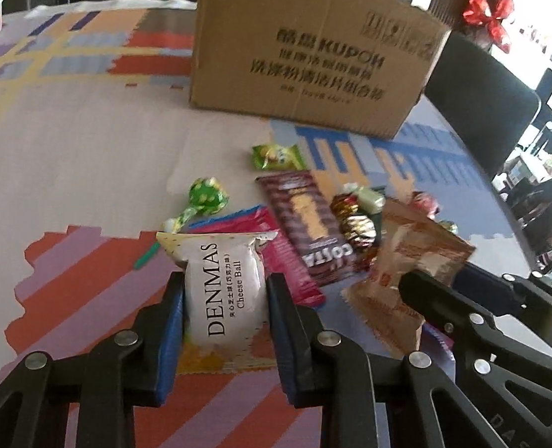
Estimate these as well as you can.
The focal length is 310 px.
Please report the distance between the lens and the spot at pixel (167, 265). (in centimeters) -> About 17.3 cm.
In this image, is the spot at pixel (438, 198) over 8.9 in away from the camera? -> yes
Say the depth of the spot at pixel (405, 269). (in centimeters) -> I'd say 14.7 cm.
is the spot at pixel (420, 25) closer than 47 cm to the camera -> yes
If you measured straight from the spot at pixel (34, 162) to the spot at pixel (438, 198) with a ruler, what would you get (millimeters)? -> I get 380 mm.
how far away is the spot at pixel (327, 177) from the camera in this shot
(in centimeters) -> That's 26.0 cm.
